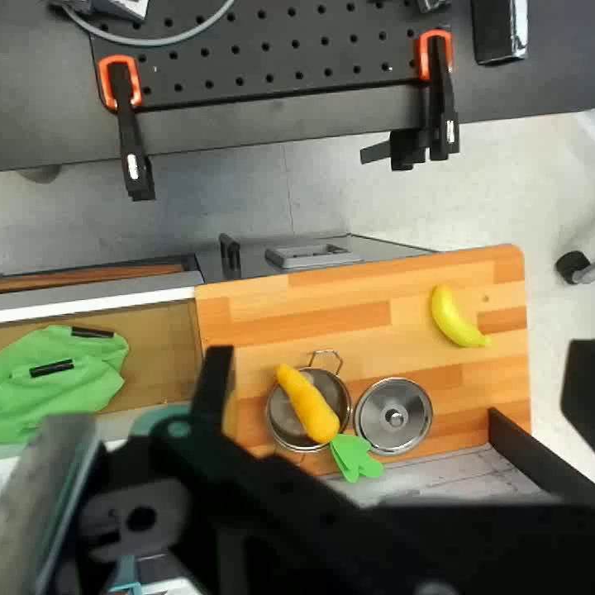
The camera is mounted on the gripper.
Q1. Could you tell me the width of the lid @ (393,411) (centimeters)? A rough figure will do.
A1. Around 9 centimeters.

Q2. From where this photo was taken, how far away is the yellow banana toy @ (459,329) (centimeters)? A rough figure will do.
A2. Around 71 centimeters.

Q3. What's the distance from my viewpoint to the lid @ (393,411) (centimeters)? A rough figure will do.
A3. Around 73 centimeters.

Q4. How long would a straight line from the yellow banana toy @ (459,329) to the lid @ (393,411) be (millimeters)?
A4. Around 127 millimeters.

